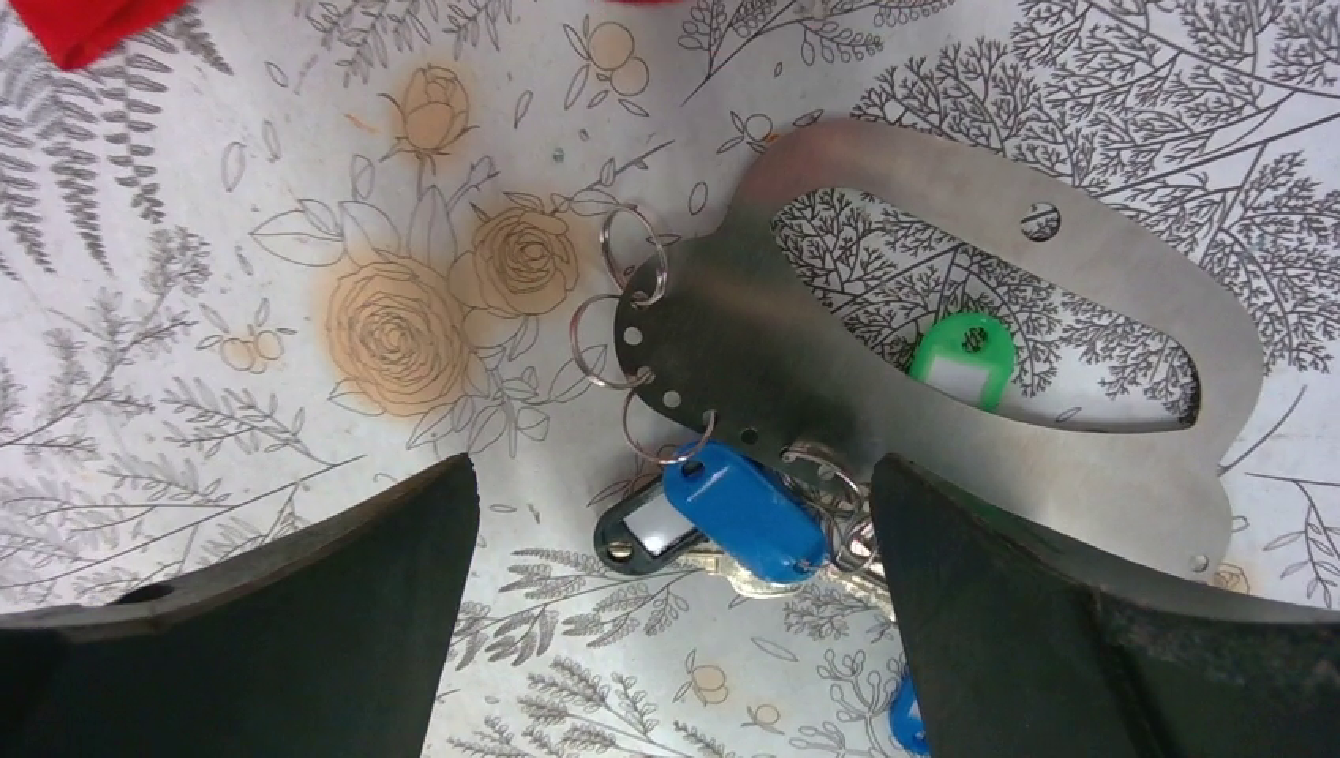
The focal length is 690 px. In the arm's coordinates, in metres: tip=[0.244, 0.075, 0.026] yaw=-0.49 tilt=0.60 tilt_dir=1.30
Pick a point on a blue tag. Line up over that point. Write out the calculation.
Blue tag: at (741, 509)
Going straight down, the gripper lands at: (683, 442)
Offset right in the image ≈ 0.014 m
Offset up in the image ≈ -0.016 m
Image right, in the arm's axes = (cos(yaw), sin(yaw)) = (cos(-0.49), sin(-0.49)) = (0.882, -0.471)
Image up, in the arm's axes = (-sin(yaw), cos(yaw)) = (0.471, 0.882)
Move = offset right × image right + offset up × image up = 0.014 × (0.882, -0.471) + (-0.016) × (0.471, 0.882) = (0.005, -0.021) m
Target = tip + move = (0.244, 0.075) + (0.005, -0.021) = (0.249, 0.054) m
Distance to move = √(0.005² + (-0.021)²) = 0.022 m
Lined up already (within 0.02 m)? 0.022 ≥ 0.02, so no
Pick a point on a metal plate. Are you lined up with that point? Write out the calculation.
Metal plate: at (760, 359)
Going straight down, the gripper lands at: (683, 442)
Offset right in the image ≈ 0.017 m
Offset up in the image ≈ 0.021 m
Image right, in the arm's axes = (cos(yaw), sin(yaw)) = (cos(-0.49), sin(-0.49)) = (0.882, -0.471)
Image up, in the arm's axes = (-sin(yaw), cos(yaw)) = (0.471, 0.882)
Move = offset right × image right + offset up × image up = 0.017 × (0.882, -0.471) + 0.021 × (0.471, 0.882) = (0.025, 0.011) m
Target = tip + move = (0.244, 0.075) + (0.025, 0.011) = (0.269, 0.086) m
Distance to move = √(0.025² + 0.011²) = 0.027 m
Lined up (within 0.02 m)? 0.027 ≥ 0.02, so no
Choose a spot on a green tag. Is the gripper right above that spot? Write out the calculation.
Green tag: at (964, 351)
Going straight down, the gripper lands at: (683, 442)
Offset right in the image ≈ 0.064 m
Offset up in the image ≈ 0.023 m
Image right, in the arm's axes = (cos(yaw), sin(yaw)) = (cos(-0.49), sin(-0.49)) = (0.882, -0.471)
Image up, in the arm's axes = (-sin(yaw), cos(yaw)) = (0.471, 0.882)
Move = offset right × image right + offset up × image up = 0.064 × (0.882, -0.471) + 0.023 × (0.471, 0.882) = (0.067, -0.010) m
Target = tip + move = (0.244, 0.075) + (0.067, -0.010) = (0.311, 0.065) m
Distance to move = √(0.067² + (-0.010)²) = 0.068 m
Lined up (within 0.02 m)? 0.068 ≥ 0.02, so no
